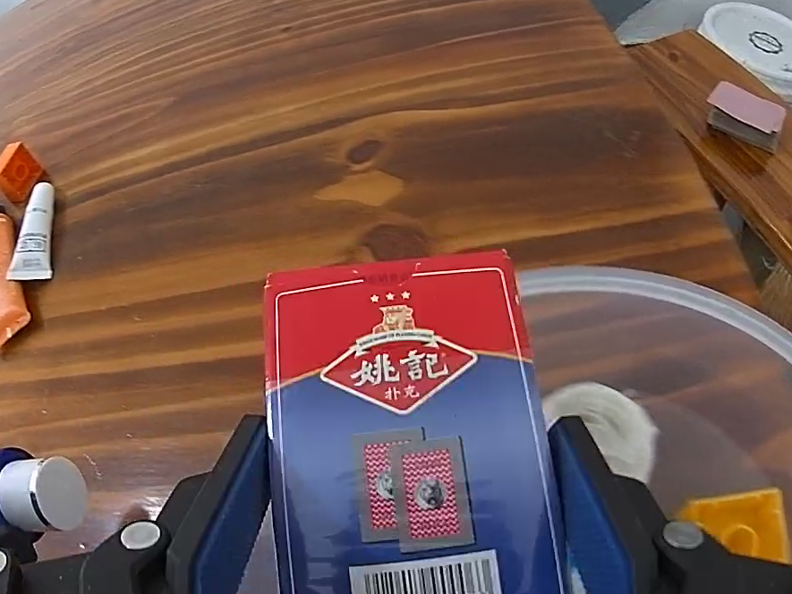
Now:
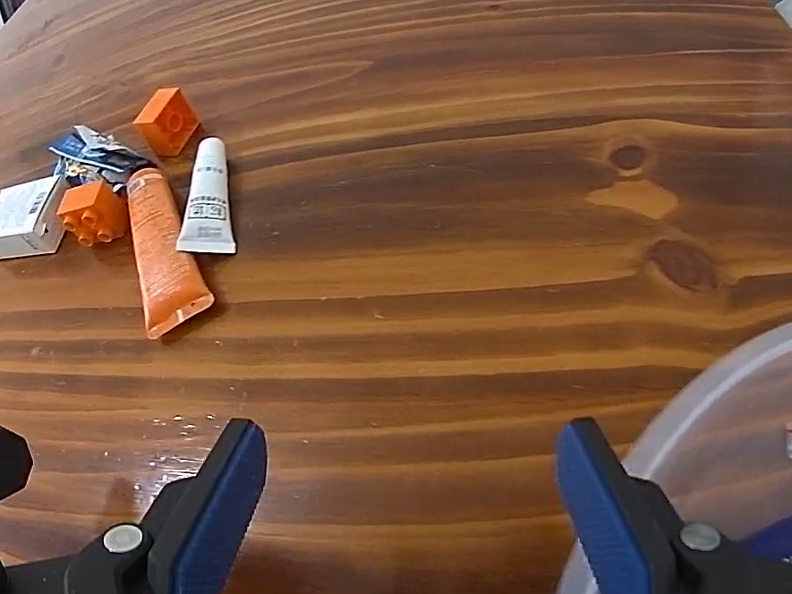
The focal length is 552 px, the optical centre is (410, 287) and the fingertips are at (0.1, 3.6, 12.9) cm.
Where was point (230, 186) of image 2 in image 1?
[54, 222]
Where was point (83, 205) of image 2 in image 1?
out of view
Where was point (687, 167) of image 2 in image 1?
[425, 152]
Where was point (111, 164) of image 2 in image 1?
out of view
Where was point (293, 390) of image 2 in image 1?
[77, 385]
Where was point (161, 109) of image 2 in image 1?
[6, 163]
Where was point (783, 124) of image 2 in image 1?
[547, 93]
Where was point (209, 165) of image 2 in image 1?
[37, 206]
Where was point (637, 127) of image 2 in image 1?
[384, 121]
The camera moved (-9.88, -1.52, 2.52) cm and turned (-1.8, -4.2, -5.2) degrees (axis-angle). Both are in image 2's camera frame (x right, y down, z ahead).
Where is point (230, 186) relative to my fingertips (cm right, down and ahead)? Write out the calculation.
Match in image 1: (54, 222)
Lens distortion: too large to triangulate
Estimated depth ≈ 28.5 cm
Right of the camera ≈ -9.8 cm
Down from the camera ≈ -5.5 cm
Offset = (right, down, depth) - fingertips = (-9.8, -5.5, 28.5) - (0.1, 3.6, 12.9) = (-9.9, -9.1, 15.6) cm
Between the fingers? no
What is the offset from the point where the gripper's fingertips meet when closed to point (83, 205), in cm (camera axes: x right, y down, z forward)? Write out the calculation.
Match in image 1: out of view, so can't triangulate
Estimated depth ≈ 26.0 cm
Right of the camera ≈ -17.8 cm
Down from the camera ≈ -4.5 cm
Offset = (right, down, depth) - fingertips = (-17.8, -4.5, 26.0) - (0.1, 3.6, 12.9) = (-17.9, -8.1, 13.1) cm
Between the fingers? no
